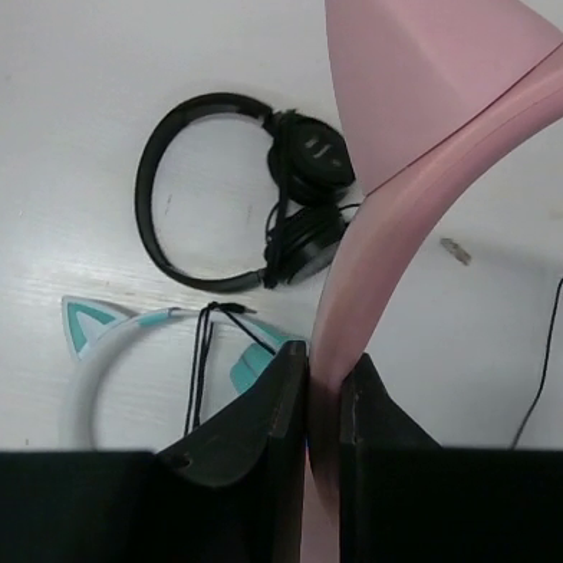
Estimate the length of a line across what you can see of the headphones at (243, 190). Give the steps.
Physical size ≈ 14.4 cm
Edges: (218, 293), (265, 105)
Size in pixels = √((265 − 218)² + (293 − 105)²) = 194 px
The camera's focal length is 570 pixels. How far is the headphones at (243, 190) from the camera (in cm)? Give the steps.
Distance from the camera = focal length × physical size / size in pixels = 570 × 14.4 / 194 = 42.3 cm
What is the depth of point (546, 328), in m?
0.488
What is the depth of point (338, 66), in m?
0.117
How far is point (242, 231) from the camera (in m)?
0.451
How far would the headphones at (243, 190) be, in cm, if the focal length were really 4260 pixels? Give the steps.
Distance from the camera = focal length × physical size / size in pixels = 4260 × 14.4 / 194 = 316.2 cm
